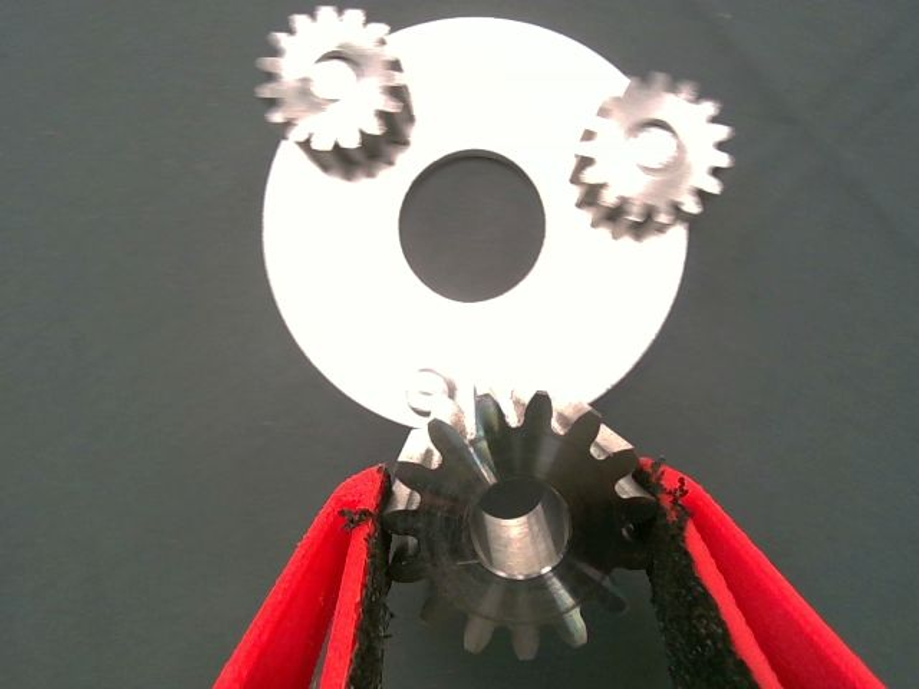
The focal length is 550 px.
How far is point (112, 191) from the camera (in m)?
0.20
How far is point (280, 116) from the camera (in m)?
0.16
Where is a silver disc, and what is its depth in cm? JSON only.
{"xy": [498, 86], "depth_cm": 18.7}
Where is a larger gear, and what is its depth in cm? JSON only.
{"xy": [521, 513], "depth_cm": 9.1}
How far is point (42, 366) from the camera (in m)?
0.19
